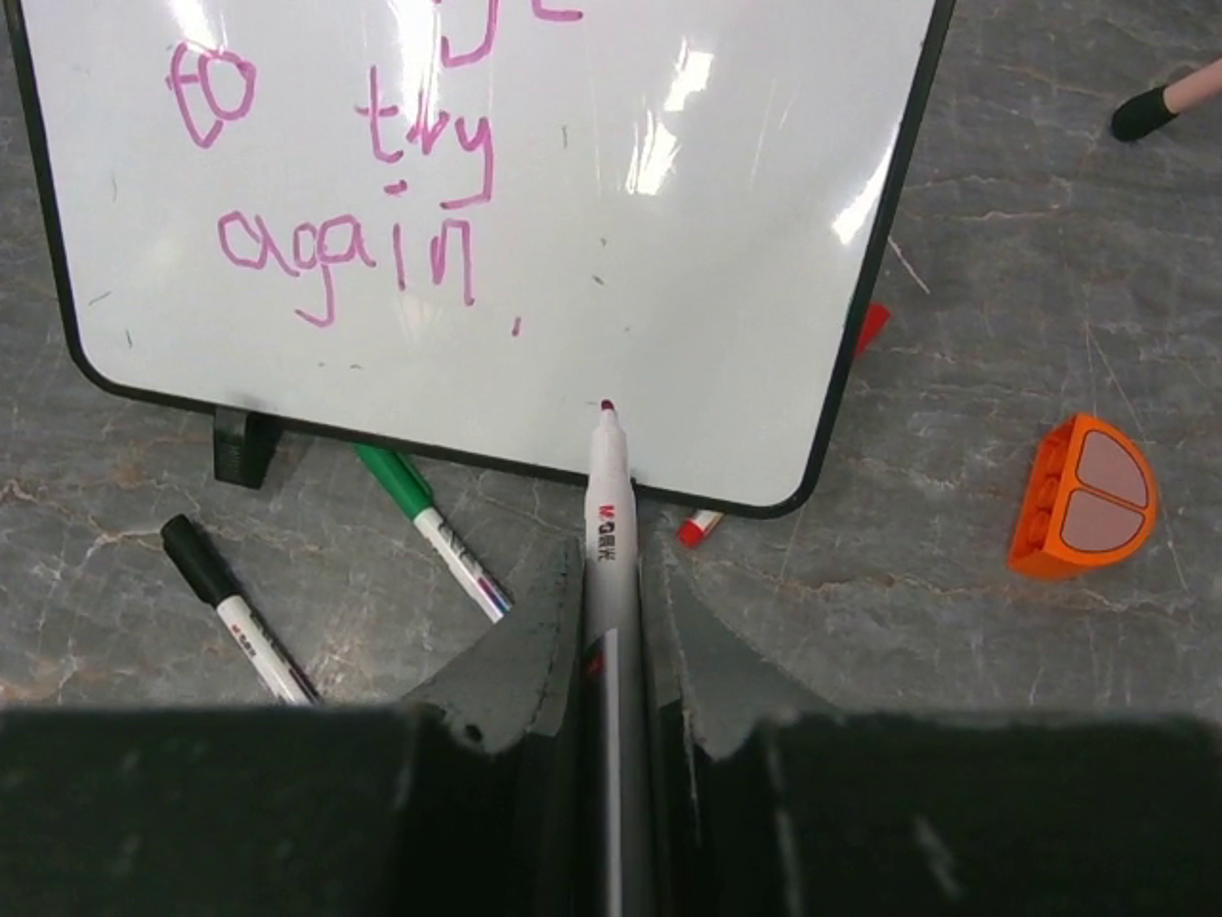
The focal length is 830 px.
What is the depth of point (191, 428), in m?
0.35
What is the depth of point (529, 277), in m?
0.29
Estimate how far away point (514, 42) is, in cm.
25.4
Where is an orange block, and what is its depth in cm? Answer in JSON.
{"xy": [1087, 514], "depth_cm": 31.6}
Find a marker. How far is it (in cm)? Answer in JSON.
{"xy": [188, 549], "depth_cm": 32.1}
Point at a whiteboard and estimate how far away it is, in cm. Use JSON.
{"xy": [436, 220], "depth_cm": 28.3}
